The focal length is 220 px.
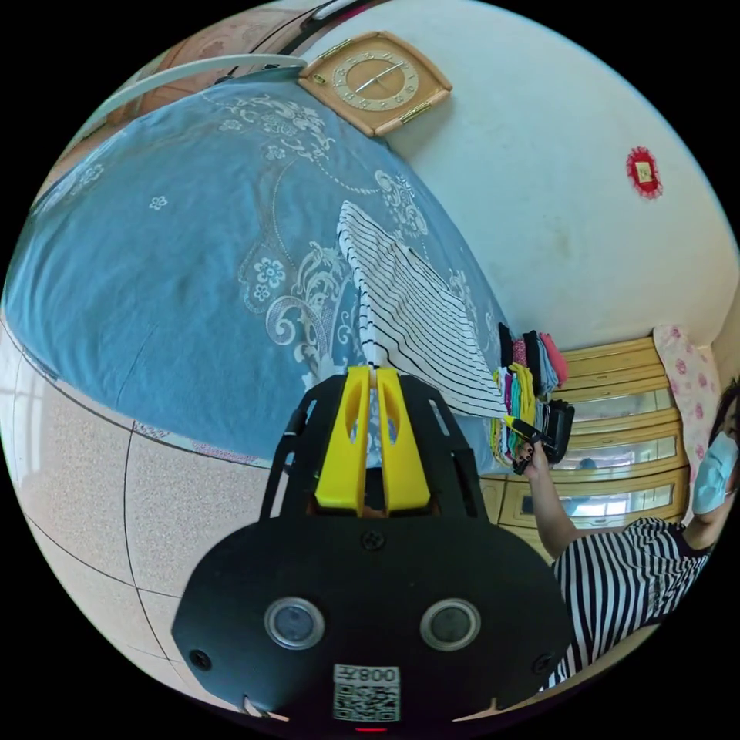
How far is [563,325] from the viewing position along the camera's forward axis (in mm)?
1628

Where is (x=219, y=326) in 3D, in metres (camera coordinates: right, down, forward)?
(-0.199, -0.062, 0.229)

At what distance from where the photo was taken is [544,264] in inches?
44.40

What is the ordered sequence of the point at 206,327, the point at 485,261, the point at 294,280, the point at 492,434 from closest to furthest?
the point at 206,327
the point at 294,280
the point at 492,434
the point at 485,261

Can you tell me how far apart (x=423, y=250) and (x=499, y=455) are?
99.0 cm

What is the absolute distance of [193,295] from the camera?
0.667ft

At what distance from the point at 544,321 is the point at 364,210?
2.049 meters

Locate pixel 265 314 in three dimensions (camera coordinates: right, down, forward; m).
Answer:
(-0.155, -0.087, 0.276)

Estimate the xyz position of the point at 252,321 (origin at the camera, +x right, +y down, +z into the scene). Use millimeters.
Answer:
(-168, -73, 262)

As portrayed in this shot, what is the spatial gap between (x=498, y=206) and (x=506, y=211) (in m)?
0.064

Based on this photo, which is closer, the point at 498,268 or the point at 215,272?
the point at 215,272

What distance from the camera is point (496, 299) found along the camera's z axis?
1.543 meters

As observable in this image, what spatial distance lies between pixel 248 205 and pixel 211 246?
0.365ft

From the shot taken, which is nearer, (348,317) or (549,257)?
(348,317)

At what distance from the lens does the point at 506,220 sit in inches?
37.02

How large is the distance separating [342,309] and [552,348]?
201.1 centimetres

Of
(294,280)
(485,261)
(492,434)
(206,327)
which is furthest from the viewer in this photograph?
(485,261)

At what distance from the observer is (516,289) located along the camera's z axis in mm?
1439

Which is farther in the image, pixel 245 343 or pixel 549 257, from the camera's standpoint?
pixel 549 257

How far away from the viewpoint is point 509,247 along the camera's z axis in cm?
111.1

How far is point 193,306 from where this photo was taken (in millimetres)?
203

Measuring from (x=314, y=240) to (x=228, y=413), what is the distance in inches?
13.13

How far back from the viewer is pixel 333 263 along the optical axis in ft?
1.257
